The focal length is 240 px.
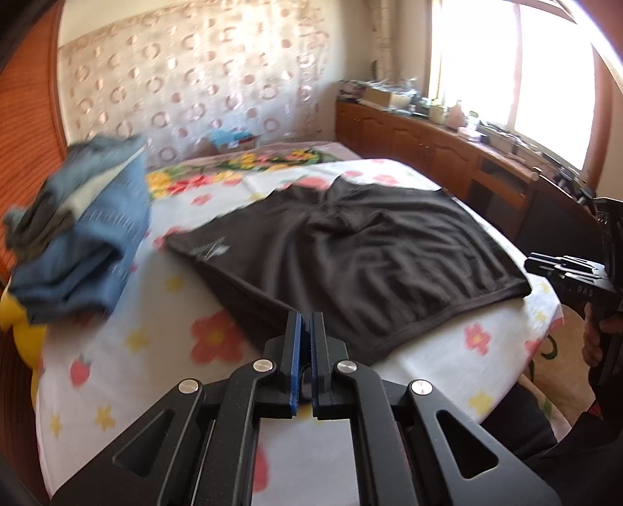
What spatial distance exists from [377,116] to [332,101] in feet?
1.92

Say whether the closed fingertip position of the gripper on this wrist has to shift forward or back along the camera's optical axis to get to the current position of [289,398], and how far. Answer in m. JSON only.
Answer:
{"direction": "back", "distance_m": 0.066}

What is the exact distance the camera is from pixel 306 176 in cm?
40.6

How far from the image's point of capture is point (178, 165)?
1.14 metres

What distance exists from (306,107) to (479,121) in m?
1.42

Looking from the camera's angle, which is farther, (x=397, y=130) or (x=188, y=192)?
(x=397, y=130)

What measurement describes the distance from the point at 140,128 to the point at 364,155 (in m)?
1.85

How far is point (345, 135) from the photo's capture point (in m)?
1.96

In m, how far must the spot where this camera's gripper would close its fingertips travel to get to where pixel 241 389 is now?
0.07

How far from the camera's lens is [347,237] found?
0.26 metres

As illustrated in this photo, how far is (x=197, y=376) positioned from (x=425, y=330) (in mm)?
188

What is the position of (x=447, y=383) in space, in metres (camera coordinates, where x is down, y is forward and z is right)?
(0.096, 0.149, 0.112)

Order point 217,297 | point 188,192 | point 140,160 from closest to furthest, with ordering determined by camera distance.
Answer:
point 217,297 → point 140,160 → point 188,192

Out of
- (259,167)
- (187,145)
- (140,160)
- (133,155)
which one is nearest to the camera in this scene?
(133,155)

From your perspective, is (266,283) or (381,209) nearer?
(266,283)

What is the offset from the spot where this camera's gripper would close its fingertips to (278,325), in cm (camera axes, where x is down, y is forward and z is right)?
(1.3, 4.7, -2.1)

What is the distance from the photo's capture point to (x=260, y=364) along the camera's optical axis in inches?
2.98

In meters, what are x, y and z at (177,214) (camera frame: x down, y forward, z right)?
(-0.072, 0.320, -0.193)

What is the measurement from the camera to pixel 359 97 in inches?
65.41

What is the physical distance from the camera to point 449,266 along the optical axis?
238 mm

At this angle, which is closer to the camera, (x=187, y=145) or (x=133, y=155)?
(x=133, y=155)

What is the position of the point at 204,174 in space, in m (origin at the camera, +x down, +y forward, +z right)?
(-0.444, 1.084, -0.515)

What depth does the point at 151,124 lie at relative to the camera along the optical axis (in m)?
1.35

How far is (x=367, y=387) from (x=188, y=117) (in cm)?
204.3

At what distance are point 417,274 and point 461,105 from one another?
1.63 metres

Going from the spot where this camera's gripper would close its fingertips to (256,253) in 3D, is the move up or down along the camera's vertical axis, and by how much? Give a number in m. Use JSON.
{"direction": "up", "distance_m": 0.045}

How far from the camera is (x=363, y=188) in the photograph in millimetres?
360
